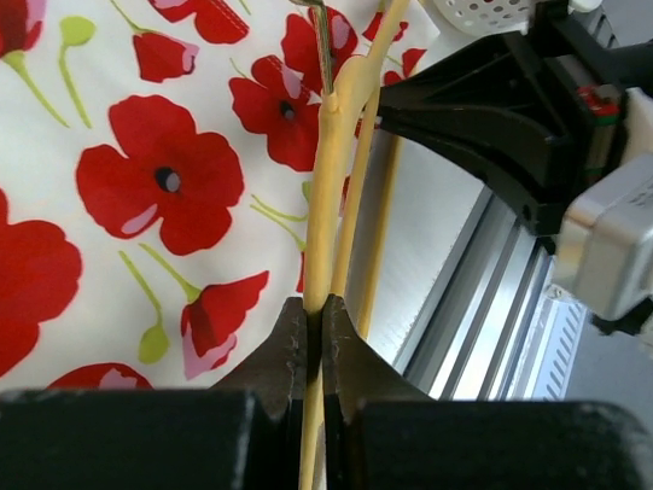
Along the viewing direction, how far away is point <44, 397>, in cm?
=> 3.3cm
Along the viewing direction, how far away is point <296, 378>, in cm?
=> 8.5cm
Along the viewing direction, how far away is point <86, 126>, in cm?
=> 16.7cm
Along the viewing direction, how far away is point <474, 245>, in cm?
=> 33.9cm
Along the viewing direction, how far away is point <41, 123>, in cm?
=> 15.7cm
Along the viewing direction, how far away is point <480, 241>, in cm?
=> 34.3cm
